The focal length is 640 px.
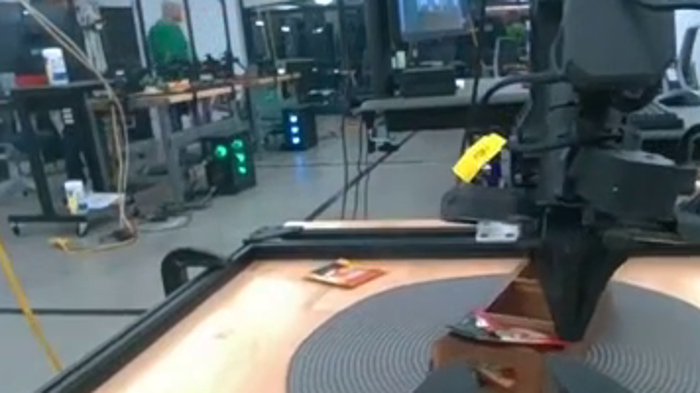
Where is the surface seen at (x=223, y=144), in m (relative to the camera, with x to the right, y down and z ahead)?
(-0.954, -0.388, 5.181)

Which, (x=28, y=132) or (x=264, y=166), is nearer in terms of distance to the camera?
(x=28, y=132)

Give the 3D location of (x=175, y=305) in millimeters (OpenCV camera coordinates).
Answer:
(-171, 110, 659)

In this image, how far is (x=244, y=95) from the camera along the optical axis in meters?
5.396

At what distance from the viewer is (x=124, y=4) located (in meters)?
4.733

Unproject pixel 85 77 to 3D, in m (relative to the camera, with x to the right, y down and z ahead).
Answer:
(-1.638, -0.732, 4.374)

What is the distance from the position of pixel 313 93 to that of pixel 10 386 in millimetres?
3497

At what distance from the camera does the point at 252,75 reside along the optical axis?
17.497ft

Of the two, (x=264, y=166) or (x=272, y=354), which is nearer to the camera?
(x=272, y=354)

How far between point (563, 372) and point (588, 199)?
0.953ft

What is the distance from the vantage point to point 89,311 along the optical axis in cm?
309.5

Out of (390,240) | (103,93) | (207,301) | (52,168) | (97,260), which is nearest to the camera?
(207,301)

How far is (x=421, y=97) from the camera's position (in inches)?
51.27

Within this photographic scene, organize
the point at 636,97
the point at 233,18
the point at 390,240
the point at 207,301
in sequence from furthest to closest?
the point at 233,18 > the point at 390,240 > the point at 207,301 > the point at 636,97

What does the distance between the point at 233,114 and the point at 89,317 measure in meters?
2.609

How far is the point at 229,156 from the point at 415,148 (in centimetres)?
384.1

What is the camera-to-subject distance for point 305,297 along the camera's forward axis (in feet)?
2.214

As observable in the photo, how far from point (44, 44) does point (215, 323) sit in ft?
13.338

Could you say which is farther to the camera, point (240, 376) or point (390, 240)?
point (390, 240)

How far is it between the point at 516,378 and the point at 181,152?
4.805 meters

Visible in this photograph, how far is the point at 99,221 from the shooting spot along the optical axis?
466.0 centimetres

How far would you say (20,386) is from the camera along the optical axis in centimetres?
243.2

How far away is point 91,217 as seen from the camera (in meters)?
4.596
